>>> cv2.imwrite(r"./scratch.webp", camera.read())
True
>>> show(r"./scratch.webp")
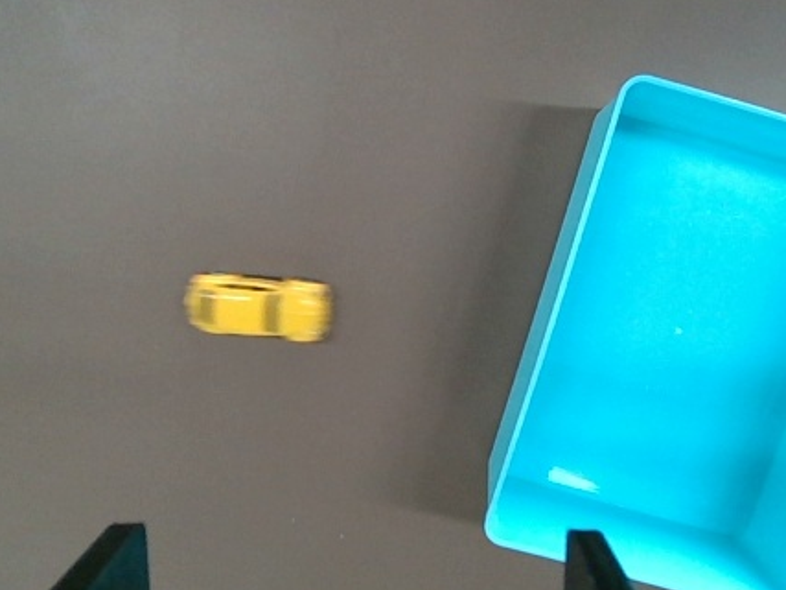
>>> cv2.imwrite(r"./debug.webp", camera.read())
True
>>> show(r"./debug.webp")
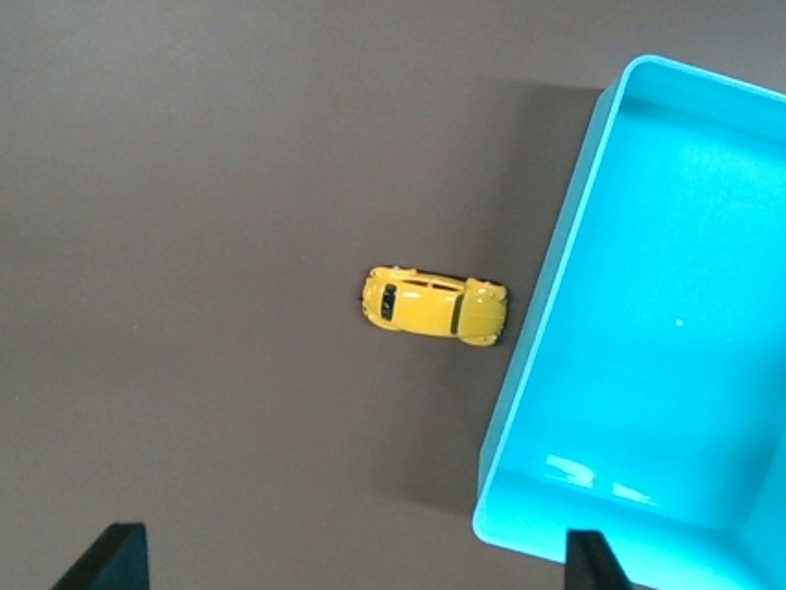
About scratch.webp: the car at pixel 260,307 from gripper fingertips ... 0.394 m.
